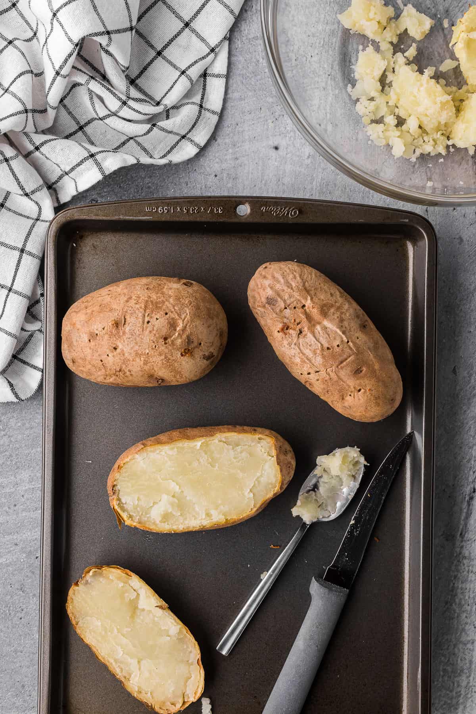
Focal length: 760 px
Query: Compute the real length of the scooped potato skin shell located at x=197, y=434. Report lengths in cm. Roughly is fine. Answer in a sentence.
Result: Judging from the image, the scooped potato skin shell located at x=197, y=434 is about 11 centimeters long.
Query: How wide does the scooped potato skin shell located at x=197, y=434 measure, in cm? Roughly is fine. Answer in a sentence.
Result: The scooped potato skin shell located at x=197, y=434 is roughly 6 centimeters across.
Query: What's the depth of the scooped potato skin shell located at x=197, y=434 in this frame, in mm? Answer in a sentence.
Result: Along the camera's viewing axis, the scooped potato skin shell located at x=197, y=434 is 465 millimeters out.
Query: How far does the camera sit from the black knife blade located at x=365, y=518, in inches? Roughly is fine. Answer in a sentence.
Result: In camera coordinates, the black knife blade located at x=365, y=518 has a depth of 19 inches.
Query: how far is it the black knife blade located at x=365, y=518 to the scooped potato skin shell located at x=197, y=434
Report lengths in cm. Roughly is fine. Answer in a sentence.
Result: From the black knife blade located at x=365, y=518 to the scooped potato skin shell located at x=197, y=434 it is 12 centimeters.
